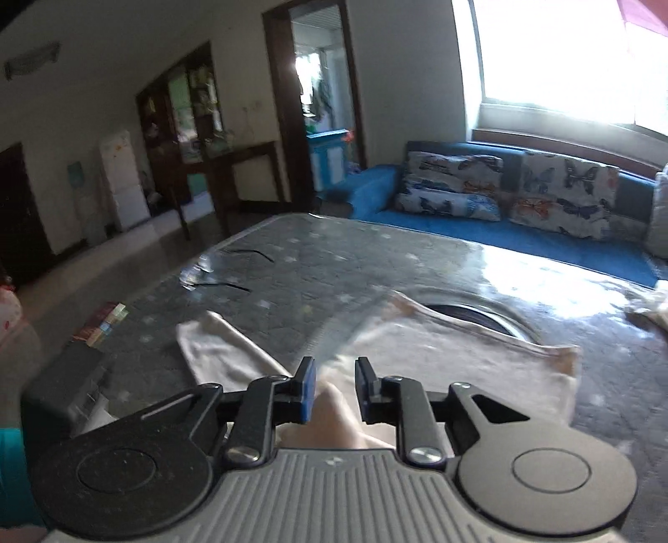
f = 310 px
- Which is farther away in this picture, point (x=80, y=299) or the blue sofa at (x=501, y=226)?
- Point (x=80, y=299).
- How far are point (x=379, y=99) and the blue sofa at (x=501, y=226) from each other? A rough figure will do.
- 1.2 m.
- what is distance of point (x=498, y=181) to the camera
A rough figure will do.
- 1.5 m.
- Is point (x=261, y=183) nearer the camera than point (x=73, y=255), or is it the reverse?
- Point (x=261, y=183).
